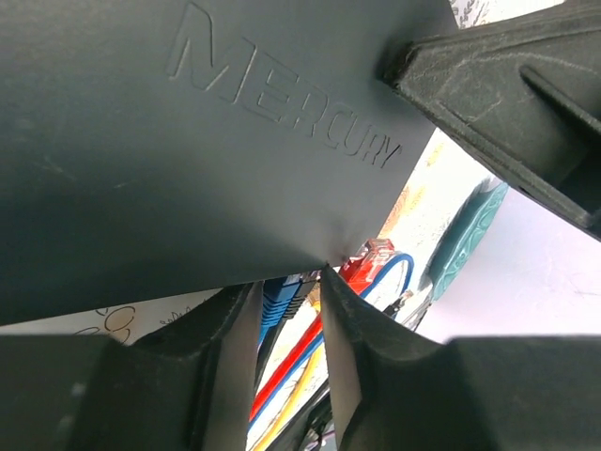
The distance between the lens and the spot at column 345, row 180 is 0.117 m.
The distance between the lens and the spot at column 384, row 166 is 0.137 m.
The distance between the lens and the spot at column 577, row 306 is 0.546 m.
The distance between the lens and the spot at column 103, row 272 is 0.065 m.
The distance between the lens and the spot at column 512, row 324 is 0.609 m.
